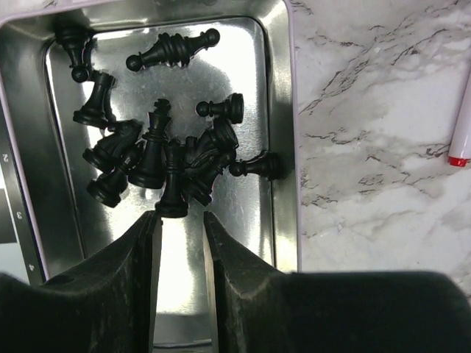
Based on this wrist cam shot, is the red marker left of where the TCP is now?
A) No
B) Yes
A

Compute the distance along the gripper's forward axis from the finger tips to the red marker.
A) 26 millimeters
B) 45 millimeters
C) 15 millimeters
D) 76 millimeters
B

